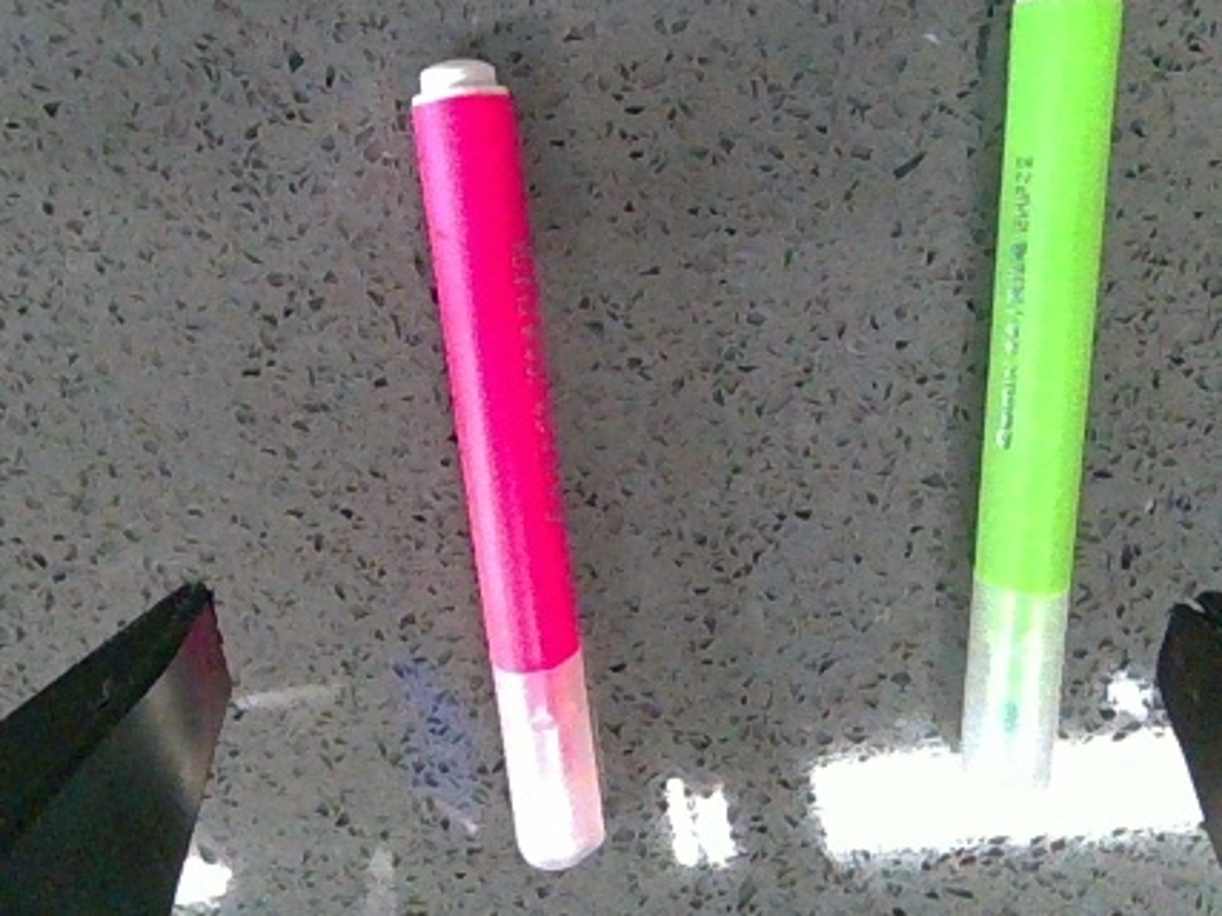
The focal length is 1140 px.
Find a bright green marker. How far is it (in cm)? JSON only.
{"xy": [1037, 387], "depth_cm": 17.4}
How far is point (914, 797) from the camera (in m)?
0.20
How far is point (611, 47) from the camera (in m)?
0.18
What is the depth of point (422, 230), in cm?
18.7
